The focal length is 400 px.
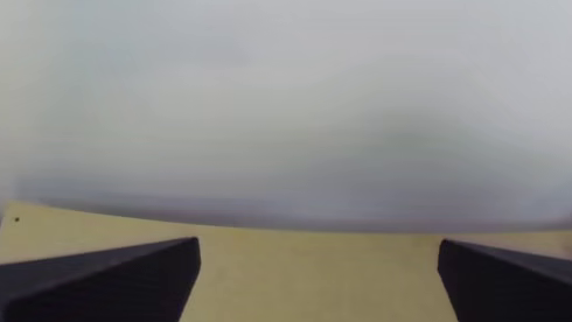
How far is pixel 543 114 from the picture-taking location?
0.500m

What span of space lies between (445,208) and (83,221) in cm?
57.6

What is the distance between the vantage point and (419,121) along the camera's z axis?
19.60 inches

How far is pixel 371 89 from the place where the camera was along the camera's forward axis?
45.1cm

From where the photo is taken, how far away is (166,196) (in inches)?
22.92

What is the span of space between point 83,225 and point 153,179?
4.87 inches

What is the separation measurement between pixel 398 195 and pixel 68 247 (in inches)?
19.30

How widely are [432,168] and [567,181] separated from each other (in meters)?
0.336

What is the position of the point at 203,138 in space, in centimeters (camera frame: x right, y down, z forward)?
(-10.3, -2.8, 49.6)

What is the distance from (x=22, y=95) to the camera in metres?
0.408

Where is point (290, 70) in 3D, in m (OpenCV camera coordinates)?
(0.004, -0.097, 0.423)

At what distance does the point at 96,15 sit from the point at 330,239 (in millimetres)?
396

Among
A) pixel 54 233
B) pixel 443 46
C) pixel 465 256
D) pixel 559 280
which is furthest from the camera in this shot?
pixel 54 233

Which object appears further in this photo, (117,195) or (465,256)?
(117,195)

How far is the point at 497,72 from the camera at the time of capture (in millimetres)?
437

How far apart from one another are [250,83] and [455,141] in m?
0.301

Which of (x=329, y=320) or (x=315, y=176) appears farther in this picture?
(x=315, y=176)

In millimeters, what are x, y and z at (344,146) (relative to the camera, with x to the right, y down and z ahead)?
(77, -19, 526)

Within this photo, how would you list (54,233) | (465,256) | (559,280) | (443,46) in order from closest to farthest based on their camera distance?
(559,280)
(465,256)
(443,46)
(54,233)

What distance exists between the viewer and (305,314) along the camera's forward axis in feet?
1.501

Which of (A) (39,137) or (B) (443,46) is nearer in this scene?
(B) (443,46)

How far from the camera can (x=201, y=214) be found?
62.5 centimetres

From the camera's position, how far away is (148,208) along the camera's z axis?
602mm
